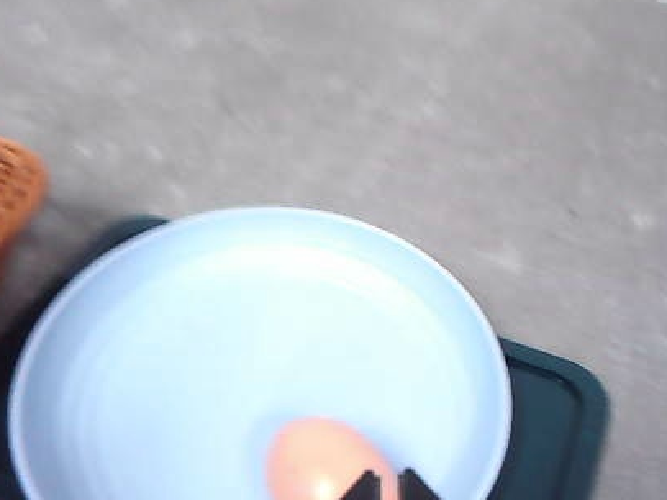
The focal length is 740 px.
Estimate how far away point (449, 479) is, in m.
0.304
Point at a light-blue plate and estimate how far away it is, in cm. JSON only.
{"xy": [225, 325], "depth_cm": 35.2}
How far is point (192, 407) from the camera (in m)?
0.324
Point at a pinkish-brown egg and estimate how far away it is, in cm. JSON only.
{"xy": [318, 454], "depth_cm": 27.2}
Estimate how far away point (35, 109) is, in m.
0.473
